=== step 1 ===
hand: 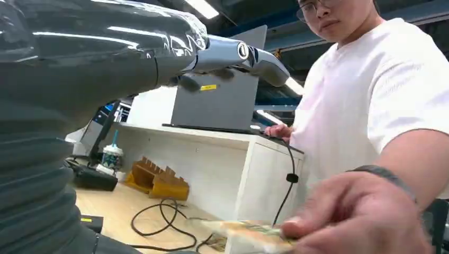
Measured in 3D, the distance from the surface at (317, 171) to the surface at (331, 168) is 3.9 centimetres.
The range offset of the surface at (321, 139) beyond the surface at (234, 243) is 14.8 centimetres.
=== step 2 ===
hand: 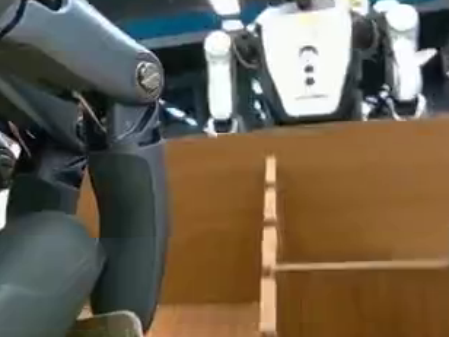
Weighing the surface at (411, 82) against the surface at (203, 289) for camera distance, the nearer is the surface at (203, 289).
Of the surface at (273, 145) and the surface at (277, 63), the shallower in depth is the surface at (273, 145).
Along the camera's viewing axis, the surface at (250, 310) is 22.8 centimetres out.
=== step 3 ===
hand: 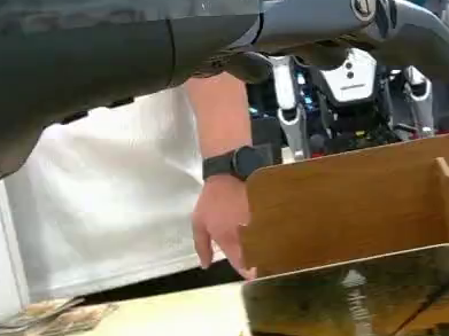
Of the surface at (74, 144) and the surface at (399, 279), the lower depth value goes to the surface at (399, 279).
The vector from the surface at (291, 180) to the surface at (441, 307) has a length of 13.2 centimetres.
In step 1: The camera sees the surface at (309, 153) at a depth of 62.4 centimetres.
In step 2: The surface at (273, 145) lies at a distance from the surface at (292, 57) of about 190.8 centimetres.
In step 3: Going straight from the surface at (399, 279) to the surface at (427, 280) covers 0.7 centimetres.
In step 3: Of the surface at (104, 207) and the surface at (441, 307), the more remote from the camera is the surface at (104, 207).
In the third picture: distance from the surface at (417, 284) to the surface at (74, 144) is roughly 63.6 centimetres
